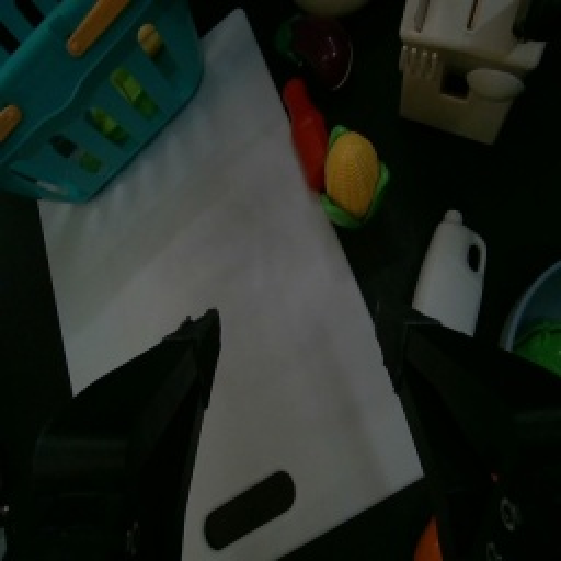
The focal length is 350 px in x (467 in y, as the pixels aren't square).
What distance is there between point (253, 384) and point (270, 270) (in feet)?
0.25

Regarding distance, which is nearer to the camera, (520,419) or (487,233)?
(520,419)

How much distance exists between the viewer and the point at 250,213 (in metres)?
0.32

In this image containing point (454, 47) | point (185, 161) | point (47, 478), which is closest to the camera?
point (47, 478)

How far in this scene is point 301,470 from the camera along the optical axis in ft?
0.89

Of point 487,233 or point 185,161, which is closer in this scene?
point 487,233

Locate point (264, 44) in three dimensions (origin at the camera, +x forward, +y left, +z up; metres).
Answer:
(0.359, 0.019, 0.184)

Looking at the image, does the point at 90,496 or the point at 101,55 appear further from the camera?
the point at 101,55

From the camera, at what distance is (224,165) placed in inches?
13.49

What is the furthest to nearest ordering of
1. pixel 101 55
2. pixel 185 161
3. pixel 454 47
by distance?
1. pixel 185 161
2. pixel 101 55
3. pixel 454 47

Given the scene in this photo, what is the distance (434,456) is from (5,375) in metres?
0.43

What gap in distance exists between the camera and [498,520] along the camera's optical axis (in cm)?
7.8

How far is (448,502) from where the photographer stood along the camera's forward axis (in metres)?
0.10

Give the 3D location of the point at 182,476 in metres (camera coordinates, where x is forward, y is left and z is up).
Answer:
(0.105, 0.030, -0.046)

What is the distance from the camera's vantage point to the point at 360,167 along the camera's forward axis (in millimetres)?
232

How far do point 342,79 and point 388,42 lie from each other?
5.9cm

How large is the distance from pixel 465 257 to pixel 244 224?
0.19 meters

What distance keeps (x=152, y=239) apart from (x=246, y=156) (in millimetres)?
115

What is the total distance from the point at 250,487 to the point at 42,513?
0.23m

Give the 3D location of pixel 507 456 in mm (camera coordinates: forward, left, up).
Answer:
(74, -49, -29)

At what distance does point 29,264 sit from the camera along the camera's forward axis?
387mm

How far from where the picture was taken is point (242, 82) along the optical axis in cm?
35.7

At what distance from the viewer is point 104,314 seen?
34.7 centimetres
